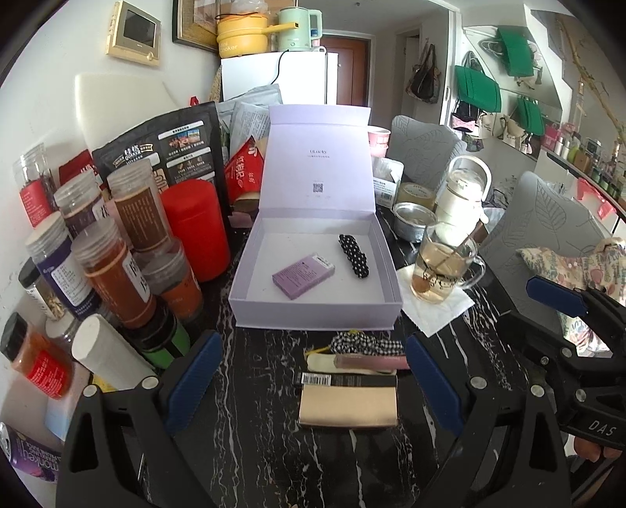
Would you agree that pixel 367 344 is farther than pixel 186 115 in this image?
No

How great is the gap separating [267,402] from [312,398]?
6.5 centimetres

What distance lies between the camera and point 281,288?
0.36m

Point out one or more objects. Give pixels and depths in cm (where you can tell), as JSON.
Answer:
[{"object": "open lilac box", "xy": [317, 313], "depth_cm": 29.4}, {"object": "white jug", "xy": [462, 192], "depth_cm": 37.8}, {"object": "metal bowl", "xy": [411, 221]}, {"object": "red canister", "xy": [196, 231], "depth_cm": 31.4}, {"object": "beige flat box", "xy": [348, 406], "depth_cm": 20.8}, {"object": "black barcoded box", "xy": [348, 379], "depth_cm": 24.1}]

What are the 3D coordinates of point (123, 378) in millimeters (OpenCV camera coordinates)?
(-208, 126, 181)

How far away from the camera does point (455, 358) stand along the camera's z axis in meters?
0.28

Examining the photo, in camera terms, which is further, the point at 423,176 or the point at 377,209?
the point at 423,176

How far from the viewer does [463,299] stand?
1.161 feet

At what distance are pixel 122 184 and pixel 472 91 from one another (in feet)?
6.71

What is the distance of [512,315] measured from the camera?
0.304 feet

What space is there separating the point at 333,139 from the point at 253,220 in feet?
0.81

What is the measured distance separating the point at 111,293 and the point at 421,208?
0.56m

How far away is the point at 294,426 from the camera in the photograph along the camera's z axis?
22.3cm

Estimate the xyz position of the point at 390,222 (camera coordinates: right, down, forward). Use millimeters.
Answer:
(179, -95, 522)

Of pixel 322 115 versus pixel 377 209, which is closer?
pixel 322 115

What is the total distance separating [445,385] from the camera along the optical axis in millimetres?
68

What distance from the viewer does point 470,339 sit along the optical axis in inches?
11.63

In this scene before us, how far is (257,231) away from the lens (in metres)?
0.42
